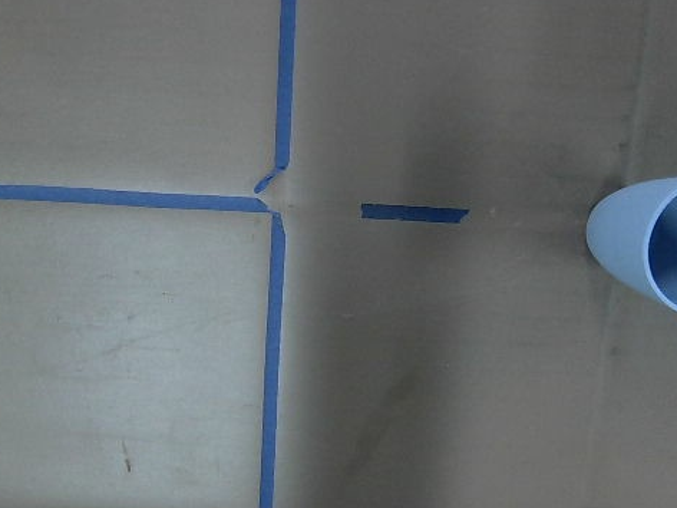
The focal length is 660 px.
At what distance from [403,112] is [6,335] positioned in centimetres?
31.5

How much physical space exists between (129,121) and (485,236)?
253 mm

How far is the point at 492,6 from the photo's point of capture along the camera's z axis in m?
0.442

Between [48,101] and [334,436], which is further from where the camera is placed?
[334,436]

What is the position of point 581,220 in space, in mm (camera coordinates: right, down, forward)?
(169, -23, 464)

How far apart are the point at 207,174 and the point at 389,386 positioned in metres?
0.197

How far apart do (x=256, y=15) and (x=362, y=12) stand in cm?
6.9

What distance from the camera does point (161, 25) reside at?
0.435m

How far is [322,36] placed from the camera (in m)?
0.440

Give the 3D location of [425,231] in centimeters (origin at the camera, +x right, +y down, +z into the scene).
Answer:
(6.0, -1.5, 46.1)

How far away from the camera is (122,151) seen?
446 mm

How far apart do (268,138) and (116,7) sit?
127 mm

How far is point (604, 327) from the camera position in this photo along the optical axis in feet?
1.560

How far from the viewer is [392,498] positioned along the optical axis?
1.600ft

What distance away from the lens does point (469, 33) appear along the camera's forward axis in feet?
1.455

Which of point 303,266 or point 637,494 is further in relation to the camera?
point 637,494

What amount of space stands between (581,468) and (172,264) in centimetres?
33.4

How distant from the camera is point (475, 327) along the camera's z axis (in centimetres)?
47.2

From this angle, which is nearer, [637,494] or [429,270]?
[429,270]

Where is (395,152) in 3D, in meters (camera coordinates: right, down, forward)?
(0.038, -0.068, 0.453)

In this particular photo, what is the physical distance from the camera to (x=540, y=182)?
18.09 inches
